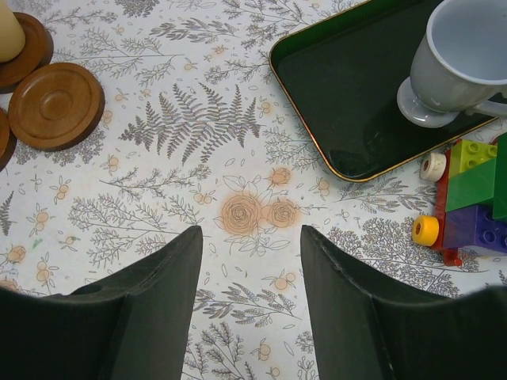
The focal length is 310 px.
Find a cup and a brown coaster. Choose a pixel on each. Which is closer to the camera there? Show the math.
Cup: pixel (462, 28), depth ≈ 25.4 cm
Brown coaster: pixel (57, 104), depth ≈ 35.6 cm
Depths: 25.4 < 35.6
Answer: cup
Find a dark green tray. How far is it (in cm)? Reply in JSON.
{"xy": [341, 69], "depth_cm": 34.5}
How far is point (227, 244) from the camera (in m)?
0.31
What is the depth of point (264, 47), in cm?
36.3
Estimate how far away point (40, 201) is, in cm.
33.3
